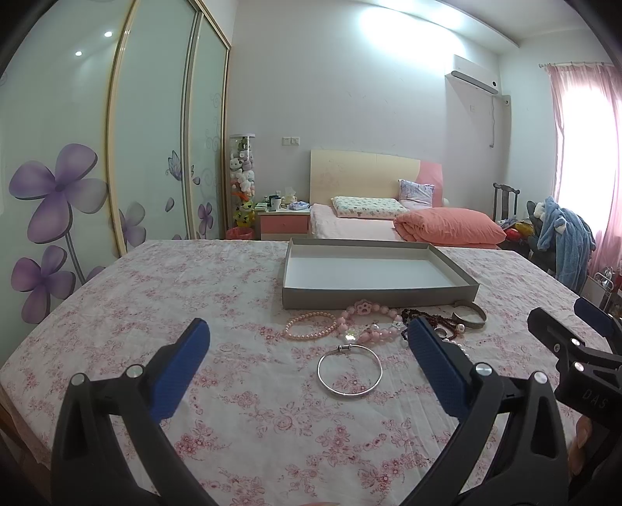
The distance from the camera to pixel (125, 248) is 80.7 centimetres.
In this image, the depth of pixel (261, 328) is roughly 28.8 centimetres.
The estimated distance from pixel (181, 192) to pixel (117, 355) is 148.7 centimetres.
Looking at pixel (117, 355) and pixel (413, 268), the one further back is pixel (413, 268).
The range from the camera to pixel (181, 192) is 142.5 centimetres.
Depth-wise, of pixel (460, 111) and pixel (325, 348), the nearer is pixel (325, 348).
